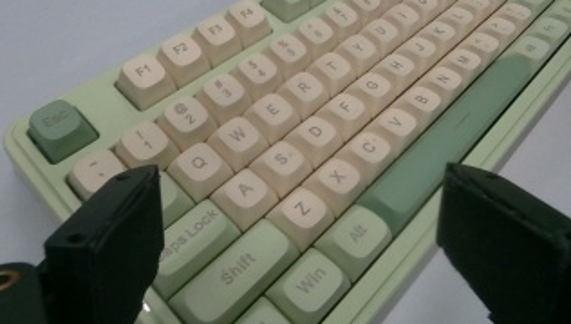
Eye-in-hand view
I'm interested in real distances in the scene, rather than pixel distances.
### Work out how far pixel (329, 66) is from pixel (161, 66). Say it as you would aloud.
Seven centimetres

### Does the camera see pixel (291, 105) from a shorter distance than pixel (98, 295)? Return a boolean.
False

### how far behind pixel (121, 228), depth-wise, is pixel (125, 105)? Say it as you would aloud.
Eight centimetres

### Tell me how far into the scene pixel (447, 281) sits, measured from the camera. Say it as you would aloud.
Sixteen centimetres

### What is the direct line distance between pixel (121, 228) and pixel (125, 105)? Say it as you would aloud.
Ten centimetres

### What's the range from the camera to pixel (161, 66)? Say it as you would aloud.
Sixteen centimetres

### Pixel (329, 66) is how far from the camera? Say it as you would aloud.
Eighteen centimetres

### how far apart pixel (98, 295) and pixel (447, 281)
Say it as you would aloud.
Fourteen centimetres

